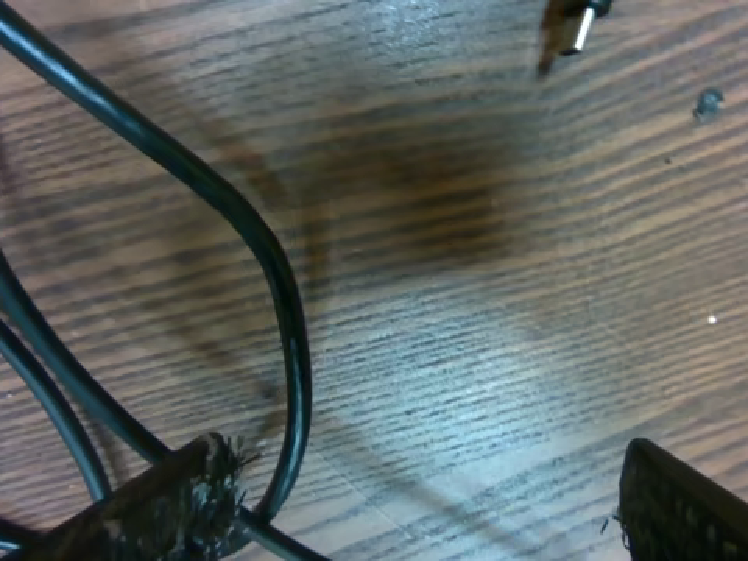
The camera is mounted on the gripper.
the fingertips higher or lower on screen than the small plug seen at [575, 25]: Lower.
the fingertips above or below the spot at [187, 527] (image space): Above.
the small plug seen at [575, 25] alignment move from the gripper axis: Right 2.8 cm / up 7.5 cm.
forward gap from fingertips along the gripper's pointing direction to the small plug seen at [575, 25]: 4.0 cm.
